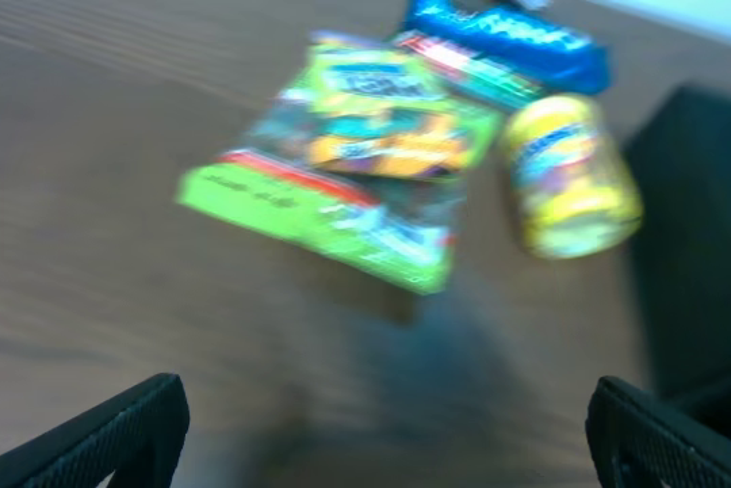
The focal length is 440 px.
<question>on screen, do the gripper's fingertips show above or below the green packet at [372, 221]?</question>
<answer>Below</answer>
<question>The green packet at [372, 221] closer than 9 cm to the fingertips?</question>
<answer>No</answer>
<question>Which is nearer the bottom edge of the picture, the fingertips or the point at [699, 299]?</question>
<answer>The fingertips</answer>
